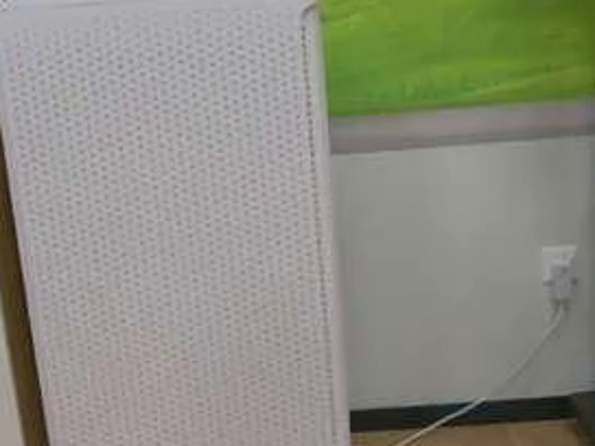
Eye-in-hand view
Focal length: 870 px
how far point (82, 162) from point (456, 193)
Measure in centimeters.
Somewhere around 88.8 cm.
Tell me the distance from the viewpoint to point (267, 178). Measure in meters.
About 1.486 m from the camera.
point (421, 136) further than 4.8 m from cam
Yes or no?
No.
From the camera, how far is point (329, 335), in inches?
About 60.3 in from the camera.
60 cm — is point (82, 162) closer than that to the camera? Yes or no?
No.
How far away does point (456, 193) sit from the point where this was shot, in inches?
78.5 in, roughly.
